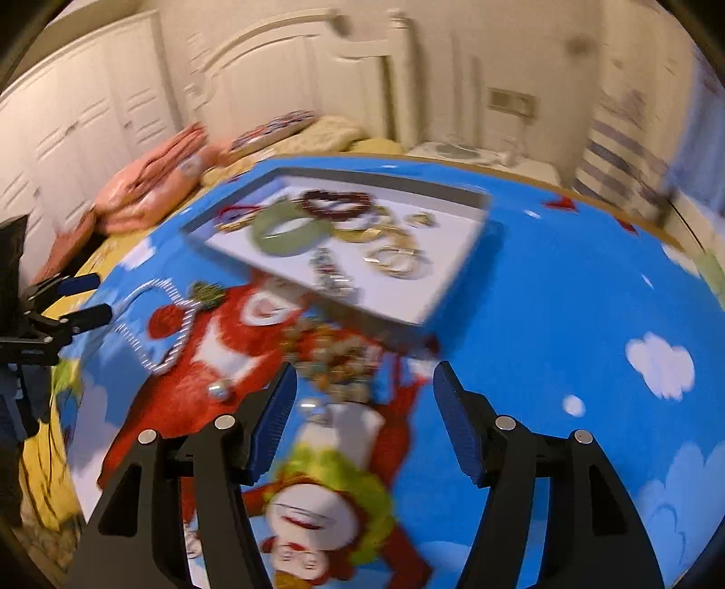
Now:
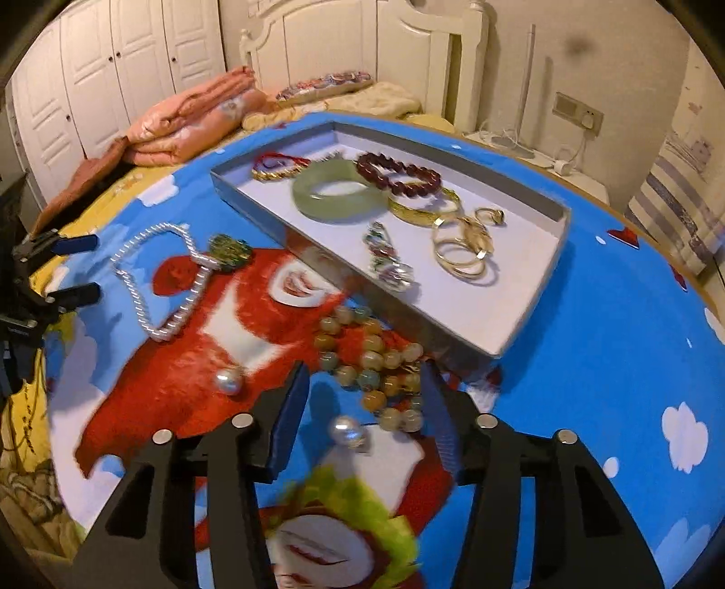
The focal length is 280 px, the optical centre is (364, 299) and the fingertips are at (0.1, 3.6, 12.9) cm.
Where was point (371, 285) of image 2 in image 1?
[321, 297]
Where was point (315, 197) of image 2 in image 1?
[269, 237]
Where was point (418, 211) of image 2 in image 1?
[355, 230]
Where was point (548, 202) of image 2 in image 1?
[467, 194]
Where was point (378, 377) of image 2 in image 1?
[327, 365]
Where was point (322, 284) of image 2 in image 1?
[284, 304]
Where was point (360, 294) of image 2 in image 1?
[314, 306]
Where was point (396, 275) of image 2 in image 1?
[336, 285]
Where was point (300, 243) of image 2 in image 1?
[262, 276]
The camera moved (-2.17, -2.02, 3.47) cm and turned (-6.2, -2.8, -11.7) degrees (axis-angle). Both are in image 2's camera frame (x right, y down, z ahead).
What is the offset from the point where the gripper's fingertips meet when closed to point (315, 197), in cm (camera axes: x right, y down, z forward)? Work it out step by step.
In image 1: (269, 237)
Lens distortion: too large to triangulate
Depth: about 19.9 cm
Right of the camera: about -3.7 cm
Down from the camera: about -7.7 cm
From the fingertips = (right, down, depth) - fingertips = (-3.7, -7.7, 19.9) - (0.1, 3.6, 12.9) = (-3.8, -11.3, 7.0) cm
Is that point where the fingertips would close? no
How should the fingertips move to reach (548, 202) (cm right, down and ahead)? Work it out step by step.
In image 1: (467, 194)
Lens distortion: too large to triangulate
Depth: about 18.7 cm
Right of the camera: about 15.4 cm
Down from the camera: about -8.1 cm
From the fingertips = (right, down, depth) - fingertips = (15.4, -8.1, 18.7) - (0.1, 3.6, 12.9) = (15.3, -11.7, 5.8) cm
Is that point where the fingertips would close? no
